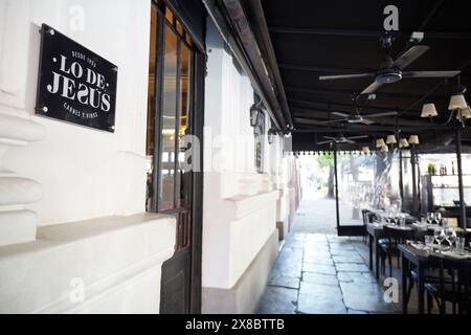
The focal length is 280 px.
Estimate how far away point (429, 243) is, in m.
3.446
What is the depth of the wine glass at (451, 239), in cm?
336.9
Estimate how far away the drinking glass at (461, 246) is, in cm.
311.9
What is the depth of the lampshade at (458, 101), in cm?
397.3
